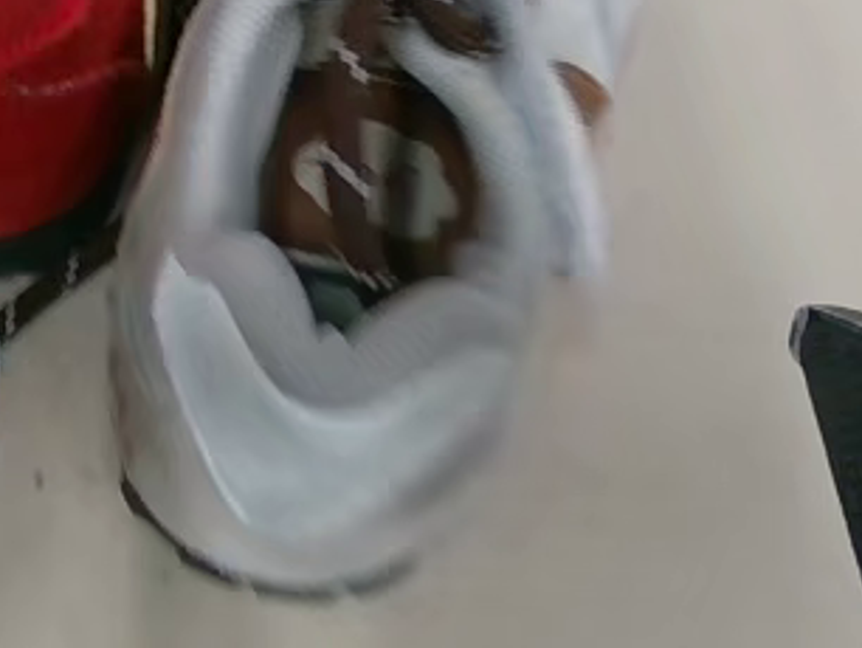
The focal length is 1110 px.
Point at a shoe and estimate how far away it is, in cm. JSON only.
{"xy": [370, 187], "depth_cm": 13.8}
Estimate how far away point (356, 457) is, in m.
0.132
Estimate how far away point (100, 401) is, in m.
0.151
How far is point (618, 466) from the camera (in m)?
0.152
